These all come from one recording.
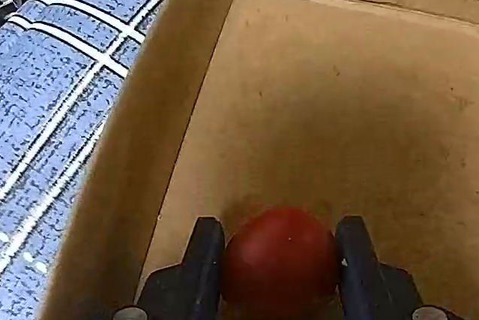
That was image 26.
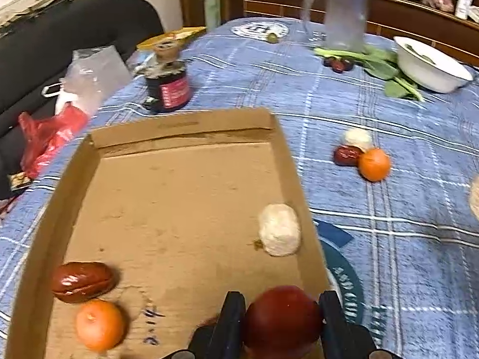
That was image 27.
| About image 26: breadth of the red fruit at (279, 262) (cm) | 3.0 |
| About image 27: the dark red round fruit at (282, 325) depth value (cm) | 10.2 |
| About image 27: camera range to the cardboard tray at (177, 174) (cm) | 28.0 |
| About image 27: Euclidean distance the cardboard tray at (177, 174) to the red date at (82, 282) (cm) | 14.2 |
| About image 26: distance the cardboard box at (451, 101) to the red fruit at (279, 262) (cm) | 9.1 |
